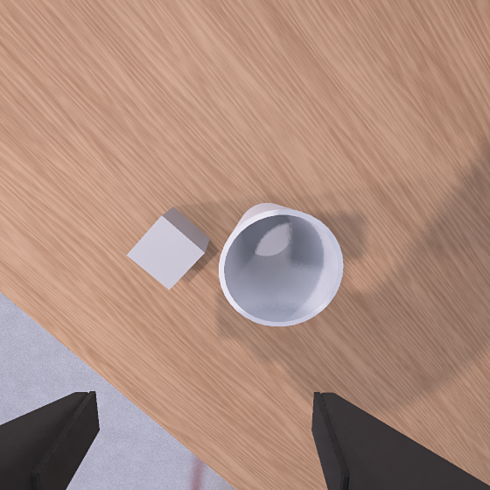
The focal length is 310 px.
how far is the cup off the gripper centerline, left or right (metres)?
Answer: right: 0.041
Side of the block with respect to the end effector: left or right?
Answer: left
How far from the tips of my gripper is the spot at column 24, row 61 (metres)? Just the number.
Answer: 0.277
